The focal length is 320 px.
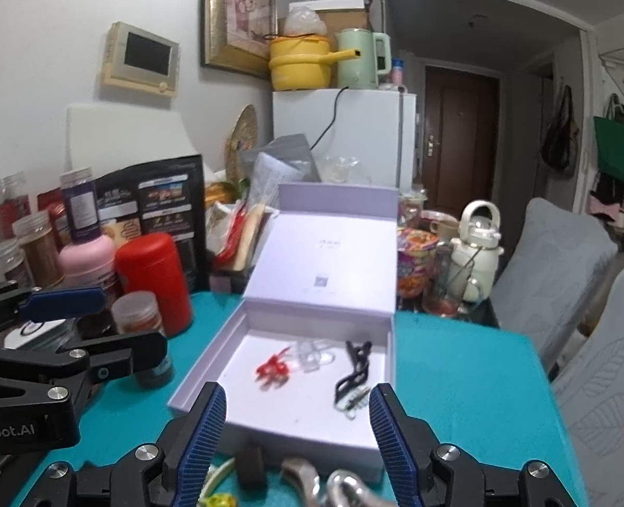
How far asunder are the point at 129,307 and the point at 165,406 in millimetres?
129

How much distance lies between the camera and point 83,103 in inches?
18.11

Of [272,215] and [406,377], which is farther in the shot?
[272,215]

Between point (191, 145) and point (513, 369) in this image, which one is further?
point (191, 145)

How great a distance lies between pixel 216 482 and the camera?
0.779ft

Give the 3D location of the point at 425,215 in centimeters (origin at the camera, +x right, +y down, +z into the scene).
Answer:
(38.8, -13.9, 105.9)

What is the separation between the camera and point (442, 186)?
3.701 m

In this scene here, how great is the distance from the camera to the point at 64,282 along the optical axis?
361mm

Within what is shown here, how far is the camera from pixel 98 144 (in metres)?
0.508

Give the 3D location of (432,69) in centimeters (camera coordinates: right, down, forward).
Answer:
(142.1, -224.1, 320.3)

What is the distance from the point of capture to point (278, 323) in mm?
469

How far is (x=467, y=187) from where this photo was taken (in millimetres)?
3591

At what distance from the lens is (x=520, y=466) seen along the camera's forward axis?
0.239 m

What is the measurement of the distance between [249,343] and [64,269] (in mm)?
315

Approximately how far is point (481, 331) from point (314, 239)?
0.320 metres

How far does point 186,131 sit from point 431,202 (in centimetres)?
354.5

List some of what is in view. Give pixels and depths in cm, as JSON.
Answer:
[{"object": "doorway", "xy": [459, 151], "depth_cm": 347.7}, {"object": "silver clip", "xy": [341, 502], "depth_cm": 20.3}]

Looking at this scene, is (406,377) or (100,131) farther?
(100,131)
